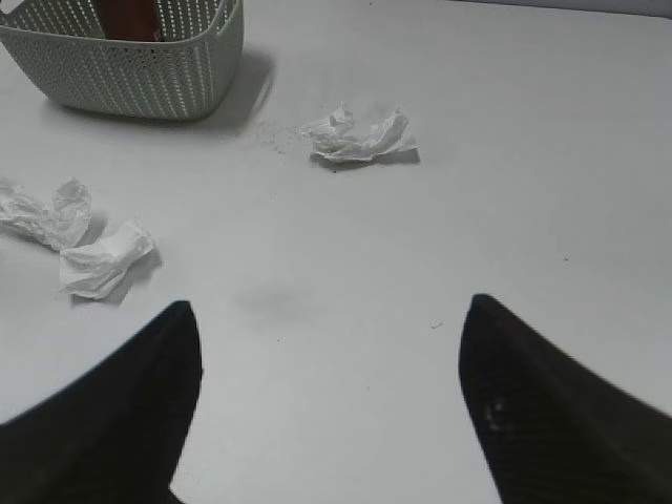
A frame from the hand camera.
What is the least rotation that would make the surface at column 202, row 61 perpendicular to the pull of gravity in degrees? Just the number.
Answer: 73
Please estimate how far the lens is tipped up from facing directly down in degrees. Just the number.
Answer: 36
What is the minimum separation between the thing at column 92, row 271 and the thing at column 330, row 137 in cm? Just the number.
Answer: 15
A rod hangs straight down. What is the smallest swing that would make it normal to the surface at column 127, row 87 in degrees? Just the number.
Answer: 79
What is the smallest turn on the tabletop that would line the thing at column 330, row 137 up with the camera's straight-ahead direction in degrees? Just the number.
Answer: 82
